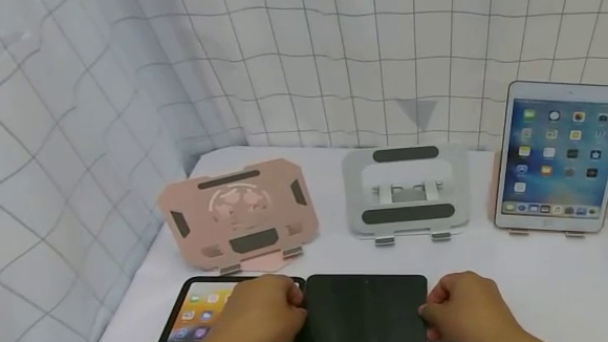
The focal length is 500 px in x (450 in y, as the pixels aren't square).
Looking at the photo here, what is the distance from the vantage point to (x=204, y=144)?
30.83 inches

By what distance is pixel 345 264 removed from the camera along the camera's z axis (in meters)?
0.59

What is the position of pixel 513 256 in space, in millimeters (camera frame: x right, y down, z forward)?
(242, 113, 556)

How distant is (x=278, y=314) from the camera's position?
1.537 ft

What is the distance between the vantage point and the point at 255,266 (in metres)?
0.61

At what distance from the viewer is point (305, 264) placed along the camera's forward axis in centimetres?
59.9

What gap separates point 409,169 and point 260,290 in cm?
27.4

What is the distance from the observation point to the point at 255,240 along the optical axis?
2.012ft

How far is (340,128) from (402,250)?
23.0 cm

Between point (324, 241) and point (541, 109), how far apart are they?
0.31 meters

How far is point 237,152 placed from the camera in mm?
777

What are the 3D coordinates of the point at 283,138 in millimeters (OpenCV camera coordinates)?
(-26, -51, 756)

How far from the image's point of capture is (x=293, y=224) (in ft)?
2.01

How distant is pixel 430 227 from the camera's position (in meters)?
0.60

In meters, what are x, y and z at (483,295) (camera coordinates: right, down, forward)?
(0.162, 0.128, 0.439)

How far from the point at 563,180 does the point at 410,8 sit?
285 millimetres
